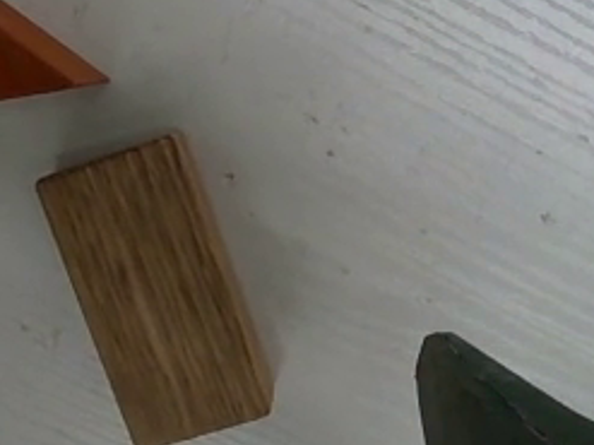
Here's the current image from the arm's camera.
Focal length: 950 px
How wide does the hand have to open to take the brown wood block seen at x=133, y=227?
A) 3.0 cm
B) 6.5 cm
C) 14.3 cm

A)

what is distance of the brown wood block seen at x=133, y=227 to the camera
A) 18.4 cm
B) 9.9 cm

A)

